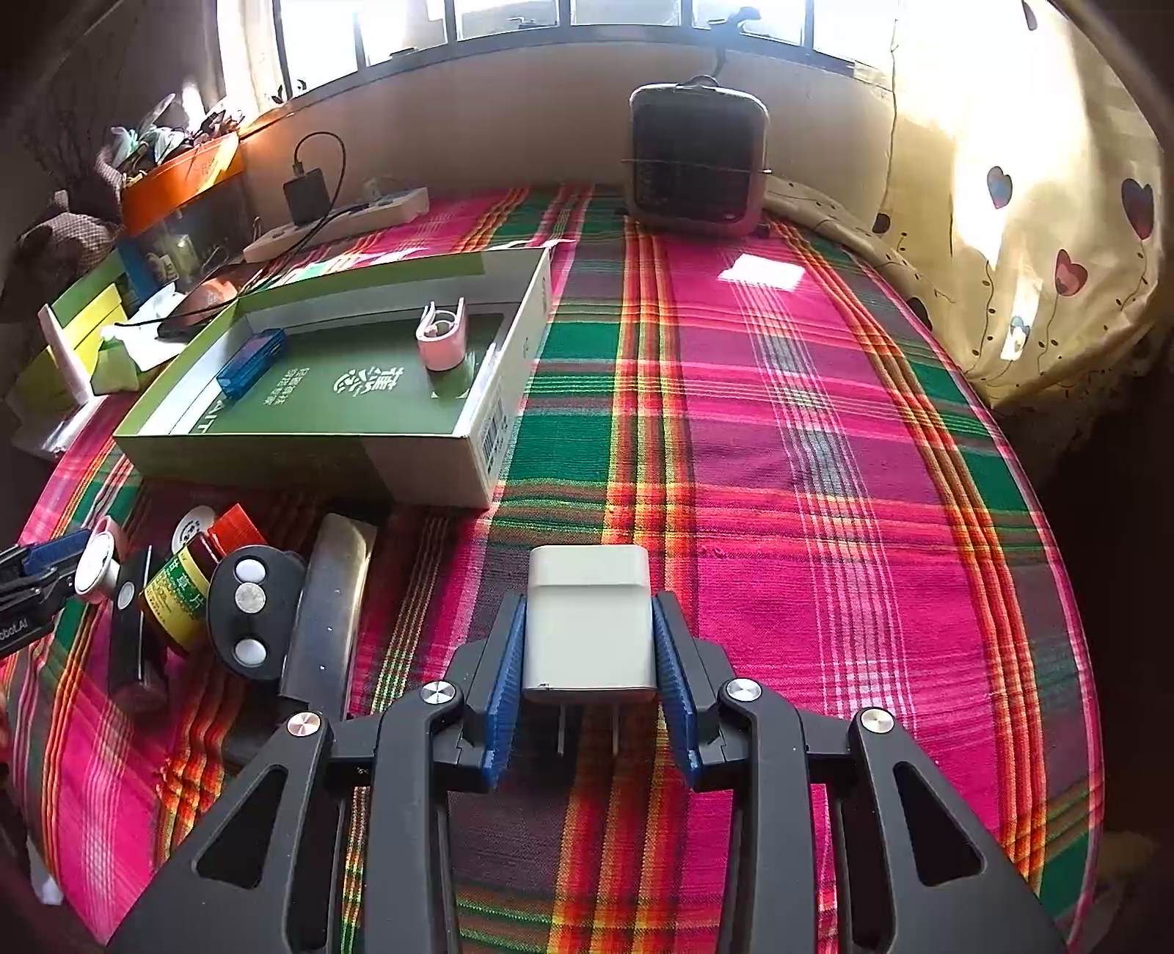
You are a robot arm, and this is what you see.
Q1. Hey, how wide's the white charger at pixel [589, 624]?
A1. 3.1 centimetres

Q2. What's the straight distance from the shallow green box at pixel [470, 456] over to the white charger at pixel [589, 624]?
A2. 6.1 centimetres

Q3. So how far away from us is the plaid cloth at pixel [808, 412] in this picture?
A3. 18.1 centimetres

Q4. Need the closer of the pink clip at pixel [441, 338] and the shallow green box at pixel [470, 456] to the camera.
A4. the shallow green box

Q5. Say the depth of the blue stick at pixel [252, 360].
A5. 21.3 centimetres

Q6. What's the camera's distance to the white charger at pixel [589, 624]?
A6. 10.9 centimetres

